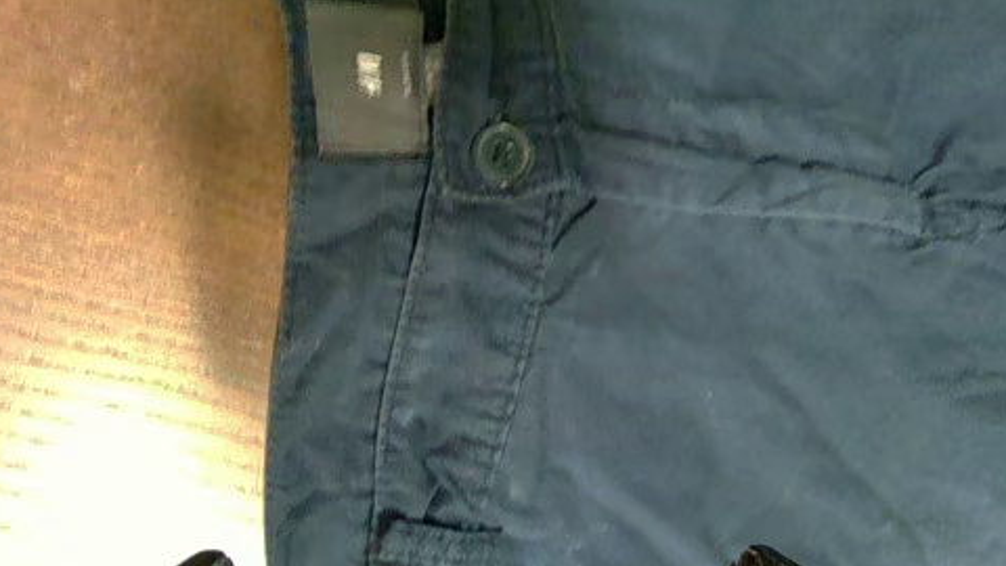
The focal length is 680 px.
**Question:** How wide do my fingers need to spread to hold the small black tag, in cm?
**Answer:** roughly 3.0 cm

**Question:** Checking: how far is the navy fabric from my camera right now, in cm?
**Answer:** roughly 23.1 cm

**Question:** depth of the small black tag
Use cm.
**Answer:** roughly 18.5 cm

